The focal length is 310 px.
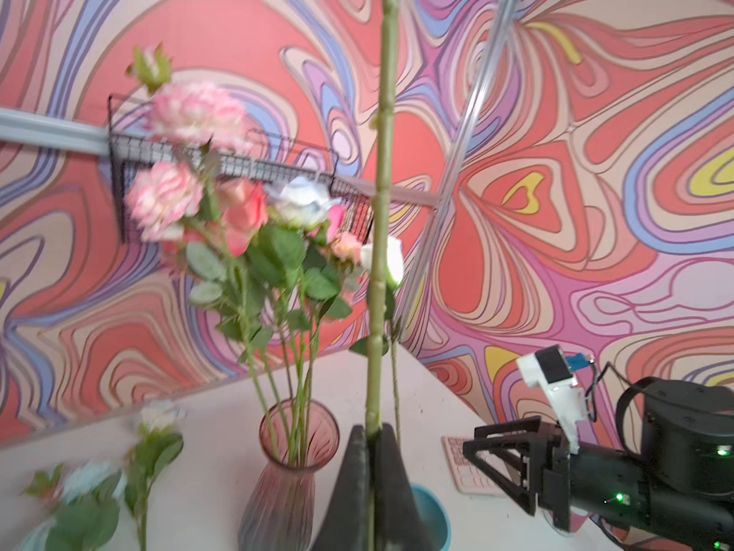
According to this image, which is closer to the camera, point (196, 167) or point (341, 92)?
point (196, 167)

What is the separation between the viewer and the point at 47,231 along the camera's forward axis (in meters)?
0.431

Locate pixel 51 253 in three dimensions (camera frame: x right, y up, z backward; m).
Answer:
(-0.460, 0.030, -0.443)

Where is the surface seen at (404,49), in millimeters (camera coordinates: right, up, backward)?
(82, 467, -672)

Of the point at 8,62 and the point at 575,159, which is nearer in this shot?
the point at 8,62

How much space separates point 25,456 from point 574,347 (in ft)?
3.361

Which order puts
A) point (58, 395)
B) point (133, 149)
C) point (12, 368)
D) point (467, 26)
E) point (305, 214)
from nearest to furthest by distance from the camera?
point (305, 214) < point (133, 149) < point (12, 368) < point (58, 395) < point (467, 26)

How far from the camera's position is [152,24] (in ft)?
1.351

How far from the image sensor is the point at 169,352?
0.620 meters

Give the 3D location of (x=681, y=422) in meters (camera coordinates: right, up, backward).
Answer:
(0.239, -0.105, -0.237)

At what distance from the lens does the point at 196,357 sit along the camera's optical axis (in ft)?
2.171

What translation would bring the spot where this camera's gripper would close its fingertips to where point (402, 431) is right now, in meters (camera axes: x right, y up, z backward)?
(0.080, -0.283, -0.610)

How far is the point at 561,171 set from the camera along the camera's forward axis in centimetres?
69.9

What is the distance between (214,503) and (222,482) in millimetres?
32

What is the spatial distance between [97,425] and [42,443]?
67mm

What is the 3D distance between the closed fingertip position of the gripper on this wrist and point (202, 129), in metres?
0.253

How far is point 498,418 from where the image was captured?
848 mm

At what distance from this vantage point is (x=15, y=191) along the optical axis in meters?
0.396

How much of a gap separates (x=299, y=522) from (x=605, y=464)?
35.1 centimetres

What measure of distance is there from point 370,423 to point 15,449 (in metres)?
0.695

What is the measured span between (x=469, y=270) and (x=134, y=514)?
0.839 meters

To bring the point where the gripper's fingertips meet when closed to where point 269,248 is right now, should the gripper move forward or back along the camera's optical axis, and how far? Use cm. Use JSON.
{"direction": "forward", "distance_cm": 24.0}

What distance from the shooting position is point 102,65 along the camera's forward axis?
0.397 metres

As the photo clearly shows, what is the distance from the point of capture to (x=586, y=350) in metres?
0.685

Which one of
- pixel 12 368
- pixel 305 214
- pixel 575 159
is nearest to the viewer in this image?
pixel 305 214

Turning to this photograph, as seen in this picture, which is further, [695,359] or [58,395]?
[695,359]

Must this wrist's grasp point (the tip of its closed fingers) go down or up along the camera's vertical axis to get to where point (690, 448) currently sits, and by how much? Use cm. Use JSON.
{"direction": "down", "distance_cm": 7.3}
